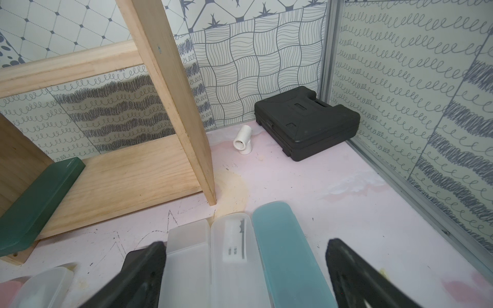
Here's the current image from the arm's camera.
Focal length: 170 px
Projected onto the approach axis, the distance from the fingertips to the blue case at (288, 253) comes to 0.11 m.
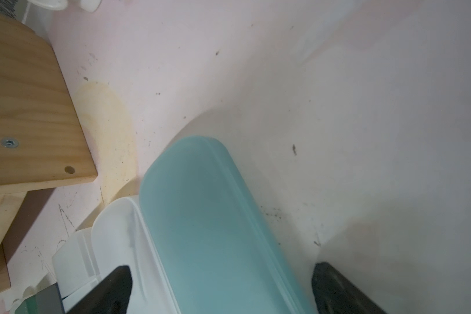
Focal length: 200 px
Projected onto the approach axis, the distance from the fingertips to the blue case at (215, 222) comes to 0.02 m.
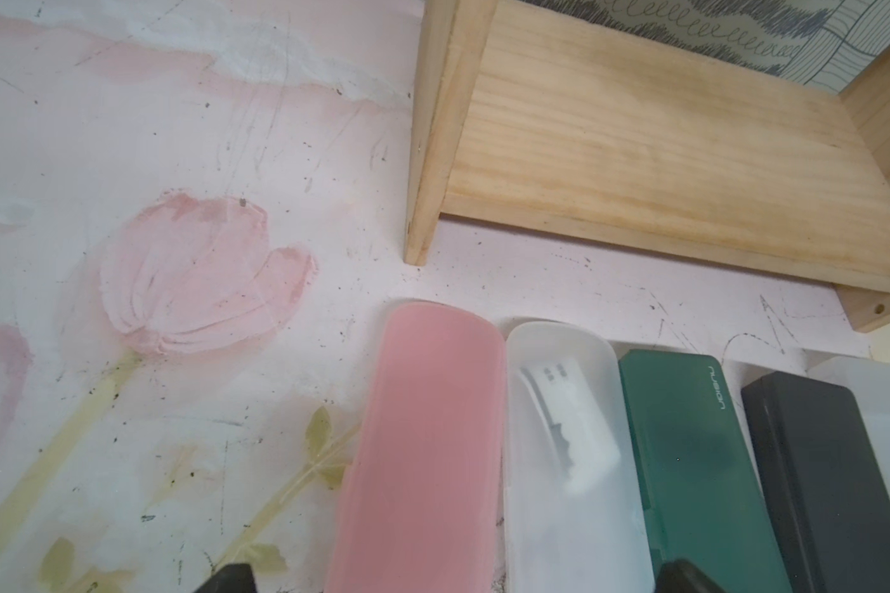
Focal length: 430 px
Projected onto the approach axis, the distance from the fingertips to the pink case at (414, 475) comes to 0.10 m.
